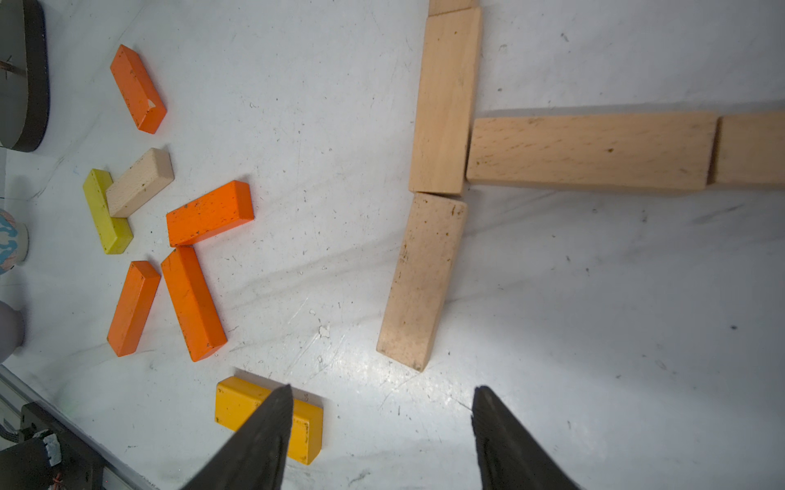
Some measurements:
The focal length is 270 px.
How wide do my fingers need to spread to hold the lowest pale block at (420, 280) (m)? 0.030 m
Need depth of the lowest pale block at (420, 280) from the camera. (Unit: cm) 15.0 cm
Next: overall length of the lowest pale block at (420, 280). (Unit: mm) 89 mm
